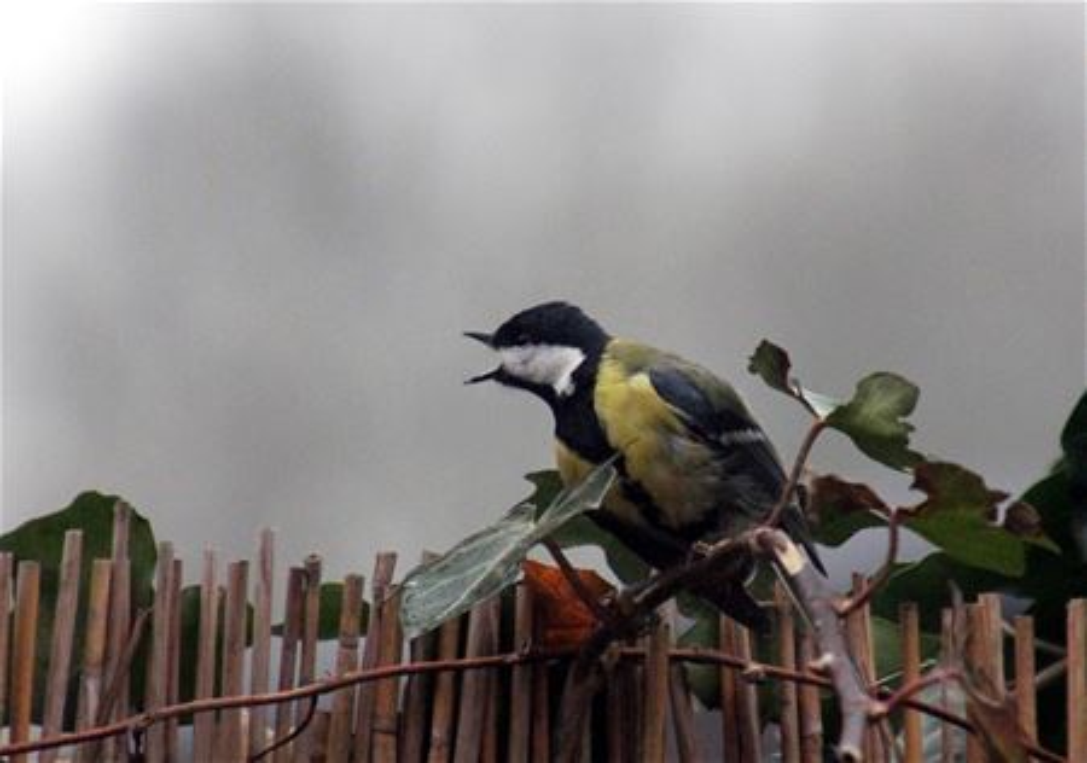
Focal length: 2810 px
At what distance from the camera does the twig near (795, 474) appear? No need to be exact.

Estimated at 668 millimeters.

Based on this photo, what's the distance between the vertical fence stick near (262, 638) and the great tit near (648, 440)? No need to be exact.

Somewhere around 166 millimeters.

How far off is the vertical fence stick near (262, 638) from whoever took this picture? No need to be exact.

The depth is 729 millimeters.

How far is the surface at (665, 503) from the green leaf near (491, 556)? No need to be exact.

Just about 137 millimeters.

Pick the nearer of the great tit and the green leaf near (491, 556).

That would be the green leaf.

What's the depth of the surface at (233, 604) in this frame? No need to be exact.

The camera is 729 millimeters from the surface at (233, 604).

I want to know how far the surface at (175, 624) is from the camera. No need to be exact.

It's 728 millimeters away.

Let me know the depth of the surface at (665, 503). No need to be exact.

The surface at (665, 503) sits about 829 millimeters away.

